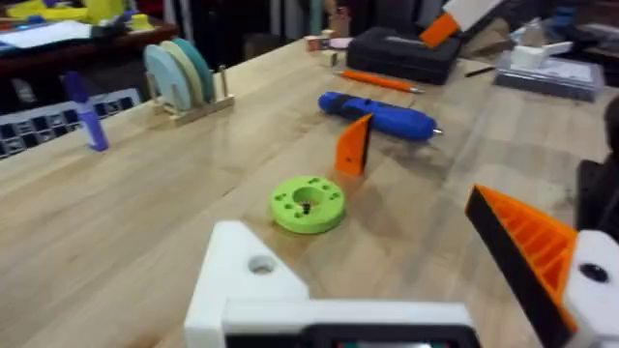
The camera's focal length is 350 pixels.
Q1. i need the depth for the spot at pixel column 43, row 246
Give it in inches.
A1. 14.9 inches

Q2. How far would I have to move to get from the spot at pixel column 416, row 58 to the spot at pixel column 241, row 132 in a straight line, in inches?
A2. 16.4 inches

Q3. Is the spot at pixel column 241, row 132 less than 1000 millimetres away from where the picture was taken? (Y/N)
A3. Y

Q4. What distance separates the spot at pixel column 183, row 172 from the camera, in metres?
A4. 0.491 metres

